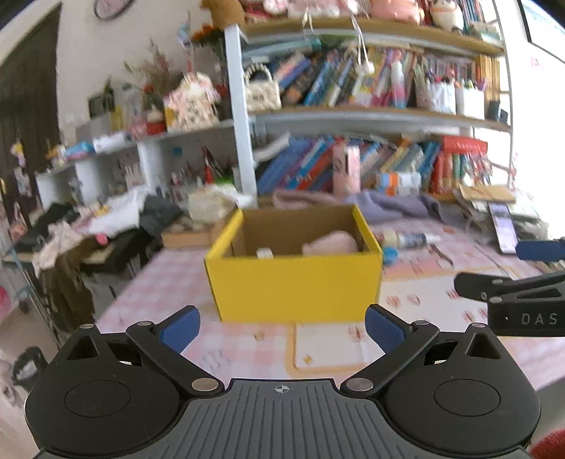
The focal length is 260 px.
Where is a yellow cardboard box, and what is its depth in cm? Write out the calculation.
Location: (293, 286)
Edge pixels: (205, 269), (382, 262)
Span in the image = √((382 - 205)² + (269 - 262)²) = 177 px
Physical span ≈ 23.9 cm
Distance = focal length · physical span / span in the image = 260 · 23.9 / 177 = 35.1 cm
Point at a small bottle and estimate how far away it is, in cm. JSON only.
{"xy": [413, 240], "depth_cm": 55.5}
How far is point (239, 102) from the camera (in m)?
0.68
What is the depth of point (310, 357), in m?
0.33
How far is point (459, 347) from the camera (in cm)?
6.7
